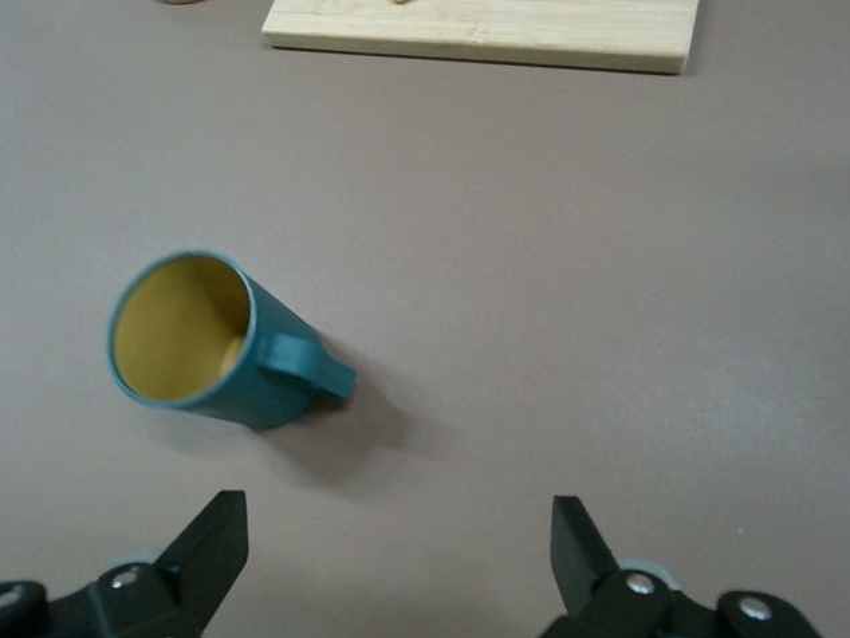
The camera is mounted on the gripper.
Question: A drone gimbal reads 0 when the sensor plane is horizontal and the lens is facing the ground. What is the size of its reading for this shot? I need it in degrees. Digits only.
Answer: 23

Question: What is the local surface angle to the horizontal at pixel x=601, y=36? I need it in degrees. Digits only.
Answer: 2

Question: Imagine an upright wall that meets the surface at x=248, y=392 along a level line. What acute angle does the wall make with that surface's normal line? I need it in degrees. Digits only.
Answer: 90

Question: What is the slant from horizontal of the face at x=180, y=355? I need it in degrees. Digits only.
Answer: 87

